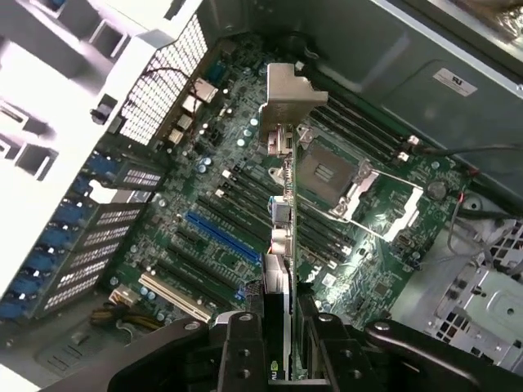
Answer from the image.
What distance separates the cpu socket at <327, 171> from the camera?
0.345 m

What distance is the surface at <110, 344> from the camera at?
0.279 m

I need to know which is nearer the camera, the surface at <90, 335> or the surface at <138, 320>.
The surface at <90, 335>

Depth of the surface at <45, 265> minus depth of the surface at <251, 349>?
0.143 m

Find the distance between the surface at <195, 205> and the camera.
0.345 m

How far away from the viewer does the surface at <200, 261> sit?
0.345 m

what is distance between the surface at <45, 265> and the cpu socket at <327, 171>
0.265 m

